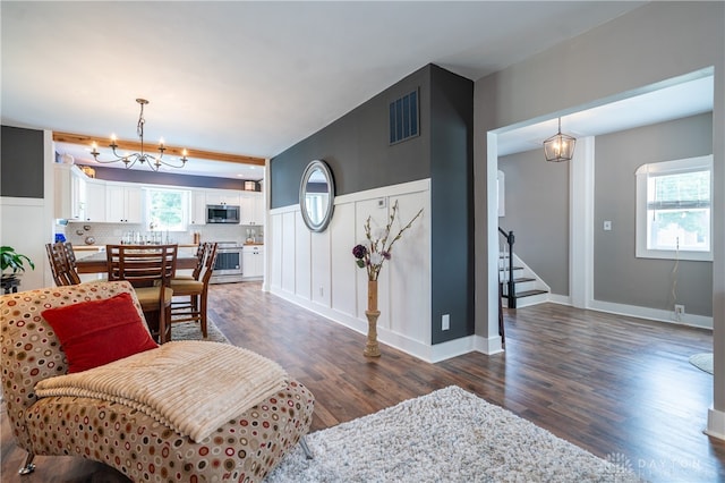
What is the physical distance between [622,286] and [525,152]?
2549 mm

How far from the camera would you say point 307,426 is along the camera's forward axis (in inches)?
60.3

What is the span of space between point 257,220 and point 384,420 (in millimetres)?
7320

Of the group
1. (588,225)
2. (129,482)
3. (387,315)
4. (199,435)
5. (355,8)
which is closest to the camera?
(199,435)

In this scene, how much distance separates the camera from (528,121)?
112 inches

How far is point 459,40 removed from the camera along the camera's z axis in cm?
258

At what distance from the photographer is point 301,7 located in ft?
7.11

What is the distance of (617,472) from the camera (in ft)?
4.94

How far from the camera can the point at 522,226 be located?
583cm

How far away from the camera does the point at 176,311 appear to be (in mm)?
4867

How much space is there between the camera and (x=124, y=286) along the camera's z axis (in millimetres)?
2000

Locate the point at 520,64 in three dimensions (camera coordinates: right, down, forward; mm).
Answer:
(1349, -1513, 2865)

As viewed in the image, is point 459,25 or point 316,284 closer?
point 459,25

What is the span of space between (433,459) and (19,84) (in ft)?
15.7

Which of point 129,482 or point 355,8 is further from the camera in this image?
point 355,8

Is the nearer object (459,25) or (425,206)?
(459,25)

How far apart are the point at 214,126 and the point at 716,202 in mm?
4937

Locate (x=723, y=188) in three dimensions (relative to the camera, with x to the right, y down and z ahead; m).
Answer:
(1.91, -0.28, 1.77)

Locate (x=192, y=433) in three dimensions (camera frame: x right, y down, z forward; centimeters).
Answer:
(-58, 65, 113)

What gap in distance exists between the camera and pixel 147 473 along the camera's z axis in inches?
46.2

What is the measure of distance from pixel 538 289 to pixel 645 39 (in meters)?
4.07

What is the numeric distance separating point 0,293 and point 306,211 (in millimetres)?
3775

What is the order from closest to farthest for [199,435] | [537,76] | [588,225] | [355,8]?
[199,435] < [355,8] < [537,76] < [588,225]
